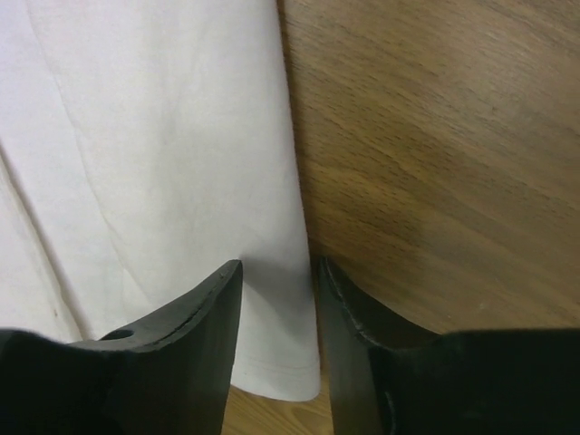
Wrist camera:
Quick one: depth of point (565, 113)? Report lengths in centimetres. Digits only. 10.6
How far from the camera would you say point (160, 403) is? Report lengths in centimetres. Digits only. 6.1
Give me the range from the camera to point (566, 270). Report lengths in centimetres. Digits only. 12.6
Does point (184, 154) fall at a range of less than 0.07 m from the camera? no
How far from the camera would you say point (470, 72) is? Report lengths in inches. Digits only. 4.2
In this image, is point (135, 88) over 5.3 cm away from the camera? yes
